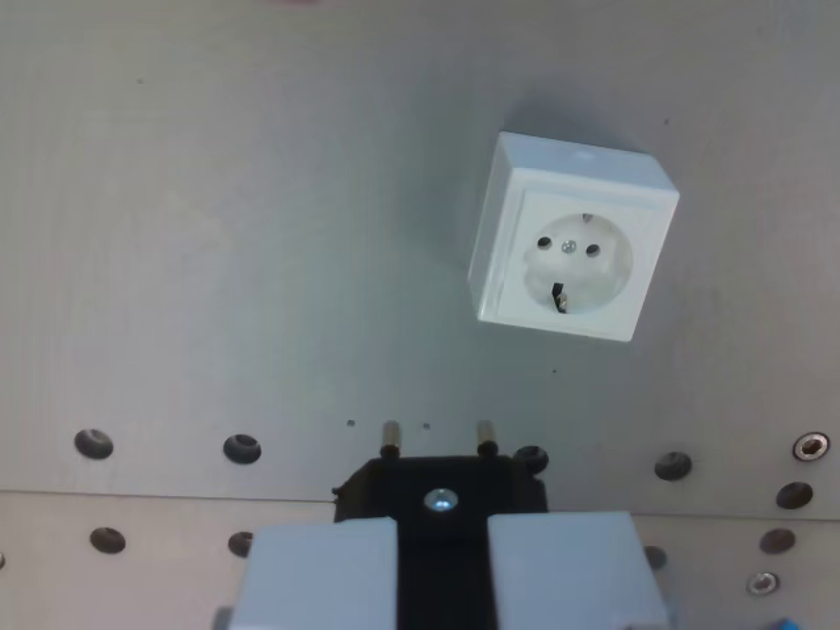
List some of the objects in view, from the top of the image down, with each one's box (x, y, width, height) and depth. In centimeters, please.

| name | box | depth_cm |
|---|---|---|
| white power socket | [469, 133, 210, 208] | 30.2 |
| metal screw | [793, 432, 37, 30] | 39.2 |
| metal screw | [747, 572, 33, 24] | 43.5 |

